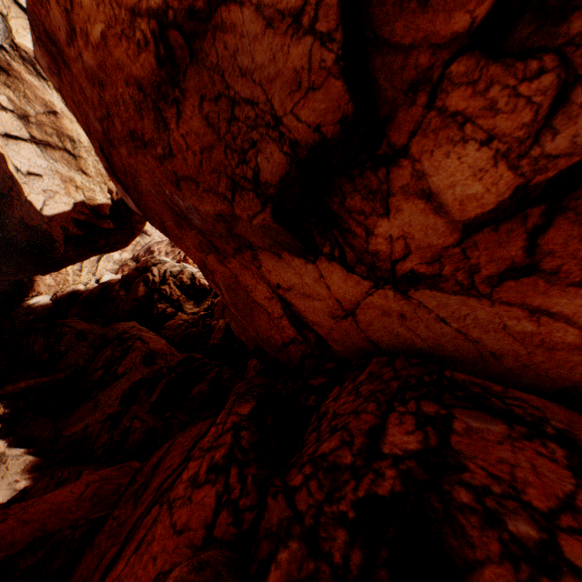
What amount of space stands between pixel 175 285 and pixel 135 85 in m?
34.8

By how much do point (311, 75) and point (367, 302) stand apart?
437cm

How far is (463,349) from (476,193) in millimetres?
3089

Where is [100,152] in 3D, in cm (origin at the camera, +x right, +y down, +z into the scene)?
(-558, -406, 852)

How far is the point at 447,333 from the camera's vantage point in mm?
5723

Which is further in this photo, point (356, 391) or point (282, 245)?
point (282, 245)

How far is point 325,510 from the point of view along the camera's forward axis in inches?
130

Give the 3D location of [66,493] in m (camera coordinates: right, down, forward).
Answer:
(-7.94, 7.16, 10.30)

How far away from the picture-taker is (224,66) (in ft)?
17.2

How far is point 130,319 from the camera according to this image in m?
34.5

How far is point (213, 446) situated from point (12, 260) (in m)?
23.8

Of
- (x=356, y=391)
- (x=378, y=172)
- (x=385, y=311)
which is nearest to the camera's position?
(x=378, y=172)

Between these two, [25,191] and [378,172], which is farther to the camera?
[25,191]

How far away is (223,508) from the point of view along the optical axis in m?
3.98

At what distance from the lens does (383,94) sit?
13.9 feet

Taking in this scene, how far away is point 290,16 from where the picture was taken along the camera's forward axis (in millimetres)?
4035

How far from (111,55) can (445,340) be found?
30.3 ft

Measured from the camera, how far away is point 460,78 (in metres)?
3.71

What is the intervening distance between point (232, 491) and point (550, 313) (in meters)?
5.50

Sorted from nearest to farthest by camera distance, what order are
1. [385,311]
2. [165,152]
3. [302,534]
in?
[302,534] → [385,311] → [165,152]

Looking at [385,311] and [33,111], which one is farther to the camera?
[33,111]

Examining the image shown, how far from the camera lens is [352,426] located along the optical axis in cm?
421

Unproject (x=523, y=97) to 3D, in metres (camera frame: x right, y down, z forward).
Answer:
(2.80, -2.33, 3.51)
